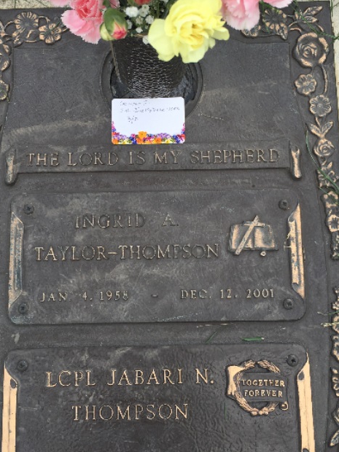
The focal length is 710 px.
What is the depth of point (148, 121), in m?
0.789
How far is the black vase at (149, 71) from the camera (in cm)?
76.5
